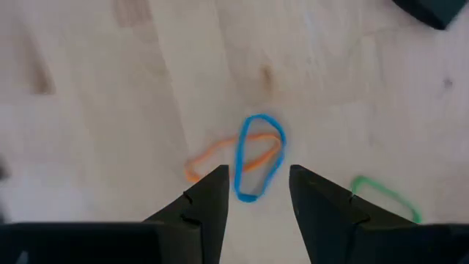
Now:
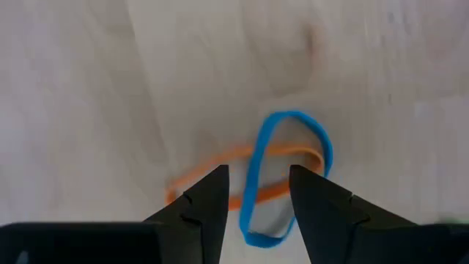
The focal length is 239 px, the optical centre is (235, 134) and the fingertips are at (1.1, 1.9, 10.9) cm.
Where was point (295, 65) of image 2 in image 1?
[260, 88]
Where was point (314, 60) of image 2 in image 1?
[270, 85]
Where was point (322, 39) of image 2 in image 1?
[274, 73]
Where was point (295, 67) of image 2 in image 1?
[260, 89]
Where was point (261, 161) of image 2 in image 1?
[244, 145]
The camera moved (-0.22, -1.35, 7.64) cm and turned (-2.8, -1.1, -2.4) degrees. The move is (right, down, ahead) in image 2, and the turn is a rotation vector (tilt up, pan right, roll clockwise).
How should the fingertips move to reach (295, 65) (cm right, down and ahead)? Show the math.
Same point in image 1: (260, 88)
Lens distortion: small
With the camera's turn undone = (260, 88) rotated by (2.8, 1.1, 2.4) degrees = (267, 77)
Disparity in x = 267 - 295 = -28 px
Pixels from centre = 267 - 235 = 32 px
Depth = (focal length * move right - pixels from centre * move ahead) / disparity = (239 * (-0.22) - 32 * 7.64) / (-28) = (-52.58 - 244.48) / (-28) = -297.06 / (-28) = 10.6 cm
Right of the camera = (x - centre x) * depth / focal length = (295 - 235) * 10.6 / 239 = 2.7 cm
Down from the camera = (y - centre y) * depth / focal length = (65 - 134) * 10.6 / 239 = -3.1 cm
Offset = (right, down, depth) - fingertips = (2.7, -3.1, 10.6) - (1.1, 1.9, 10.9) = (1.6, -5.0, -0.3) cm
Between the fingers? no
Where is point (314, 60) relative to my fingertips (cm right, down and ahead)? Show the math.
Same point in image 1: (270, 85)
Lens distortion: small
With the camera's turn undone = (270, 85) rotated by (2.8, 1.1, 2.4) degrees = (277, 74)
Disparity in x = 277 - 314 = -37 px
Pixels from centre = 277 - 235 = 42 px
Depth = (focal length * move right - pixels from centre * move ahead) / disparity = (239 * (-0.22) - 42 * 7.64) / (-37) = (-52.58 - 320.88) / (-37) = -373.46 / (-37) = 10.1 cm
Right of the camera = (x - centre x) * depth / focal length = (314 - 235) * 10.1 / 239 = 3.3 cm
Down from the camera = (y - centre y) * depth / focal length = (60 - 134) * 10.1 / 239 = -3.1 cm
Offset = (right, down, depth) - fingertips = (3.3, -3.1, 10.1) - (1.1, 1.9, 10.9) = (2.2, -5.0, -0.8) cm
Between the fingers? no
